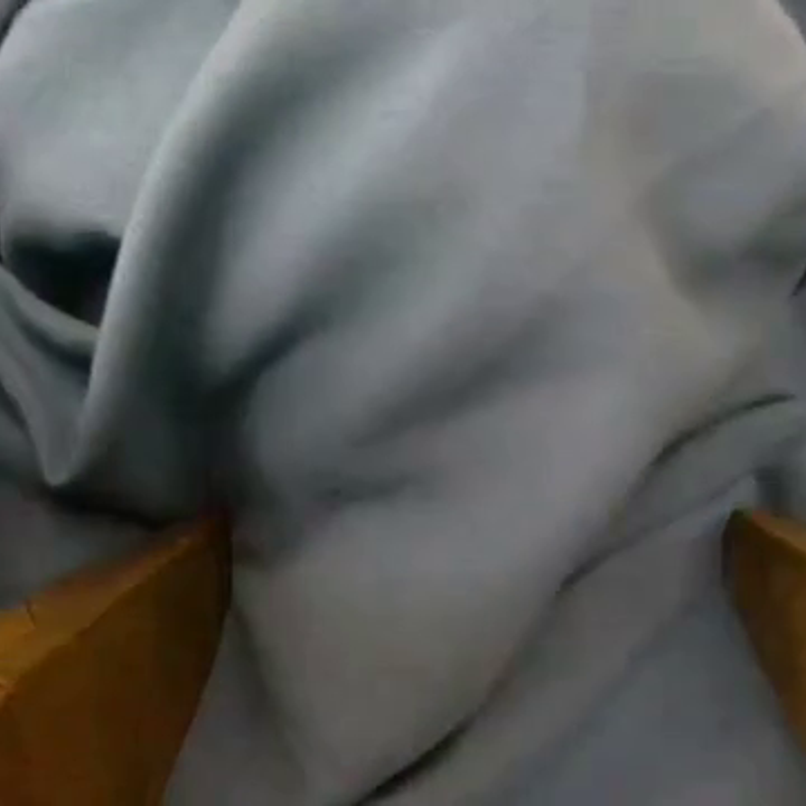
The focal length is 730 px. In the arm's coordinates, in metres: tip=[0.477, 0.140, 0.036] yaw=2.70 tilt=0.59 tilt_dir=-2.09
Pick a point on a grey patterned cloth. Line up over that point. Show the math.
Grey patterned cloth: pixel (489, 283)
Spot straight below the gripper: (485, 536)
Error right in the picture ≈ -0.003 m
Error up in the picture ≈ 0.026 m
Picture right, in the arm's axes = (cos(yaw), sin(yaw)) = (cos(2.70), sin(2.70)) = (-0.904, 0.427)
Picture up, in the arm's axes = (-sin(yaw), cos(yaw)) = (-0.427, -0.904)
Move = error right × picture right + error up × picture up = -0.003 × (-0.904, 0.427) + 0.026 × (-0.427, -0.904) = (-0.008, -0.025) m
Target = tip + move = (0.477, 0.140) + (-0.008, -0.025) = (0.469, 0.115) m
Distance to move = √((-0.008)² + (-0.025)²) = 0.026 m
Lined up before moving (within 0.02 m)? 0.026 ≥ 0.02, so no
